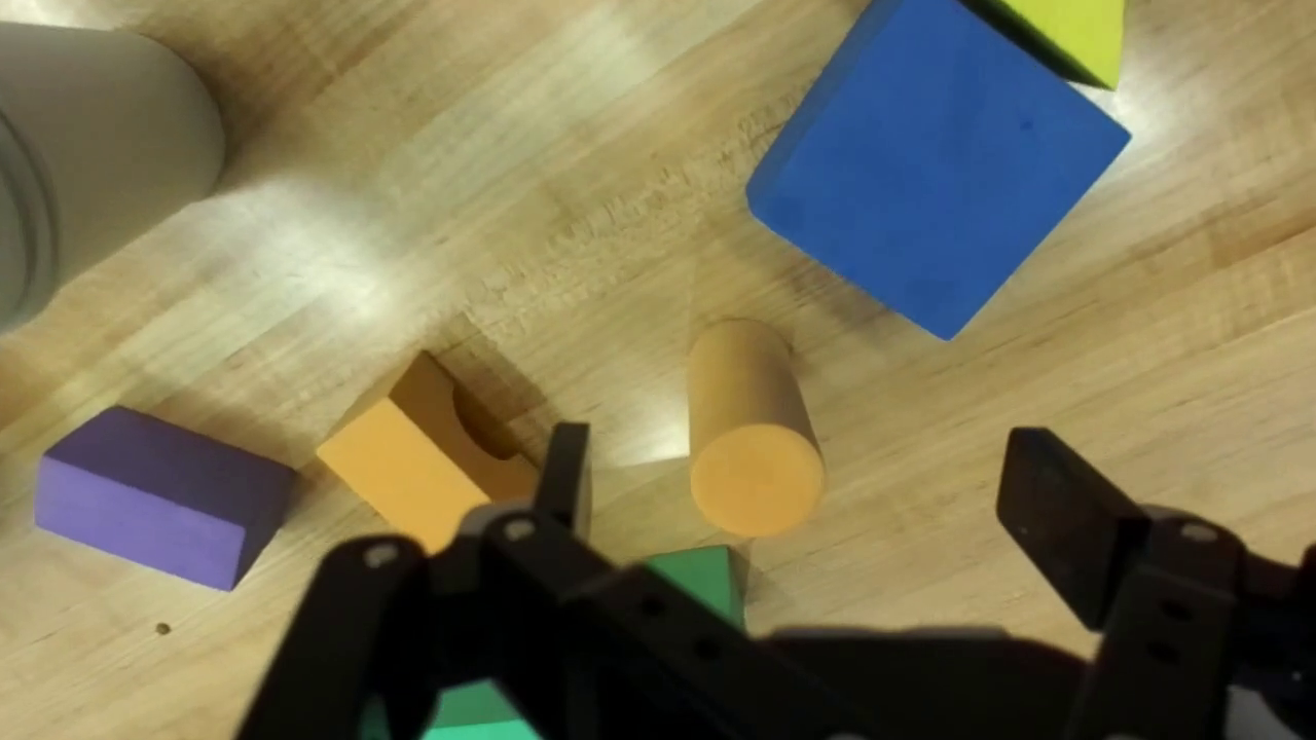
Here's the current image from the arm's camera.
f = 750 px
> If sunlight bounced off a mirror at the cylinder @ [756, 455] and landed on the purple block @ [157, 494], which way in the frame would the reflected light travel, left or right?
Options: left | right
left
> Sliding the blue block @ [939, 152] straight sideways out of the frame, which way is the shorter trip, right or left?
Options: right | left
right
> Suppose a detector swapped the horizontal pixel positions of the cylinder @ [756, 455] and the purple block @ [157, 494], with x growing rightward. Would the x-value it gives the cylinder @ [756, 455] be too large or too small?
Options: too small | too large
too small
